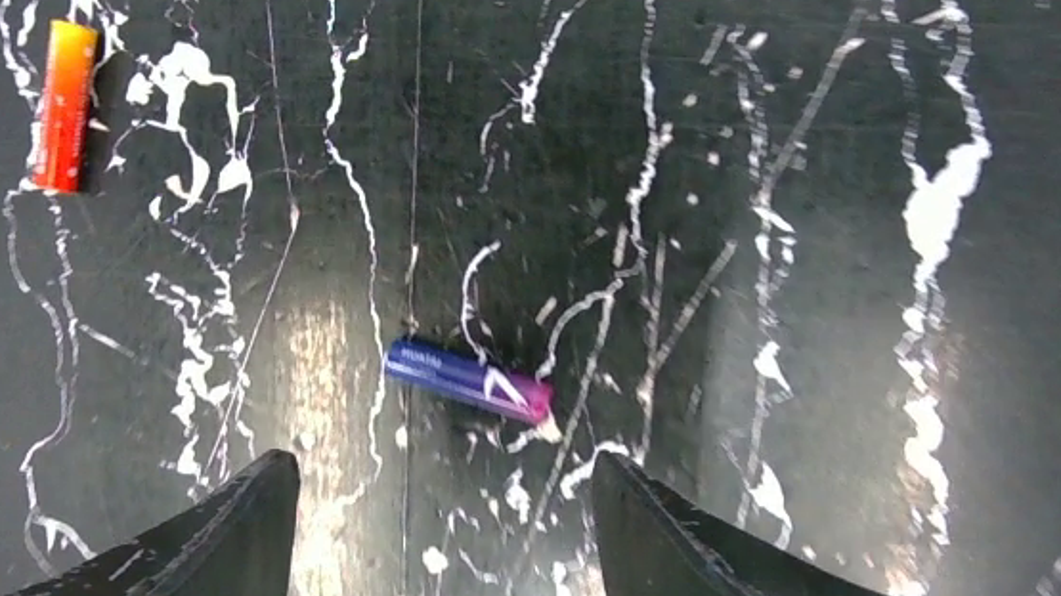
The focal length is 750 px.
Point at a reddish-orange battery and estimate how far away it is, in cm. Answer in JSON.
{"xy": [73, 42], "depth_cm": 19.0}
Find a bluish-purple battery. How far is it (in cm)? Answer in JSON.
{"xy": [515, 396], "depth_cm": 18.8}
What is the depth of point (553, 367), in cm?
19.5
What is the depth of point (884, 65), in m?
0.17
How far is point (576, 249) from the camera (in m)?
0.19
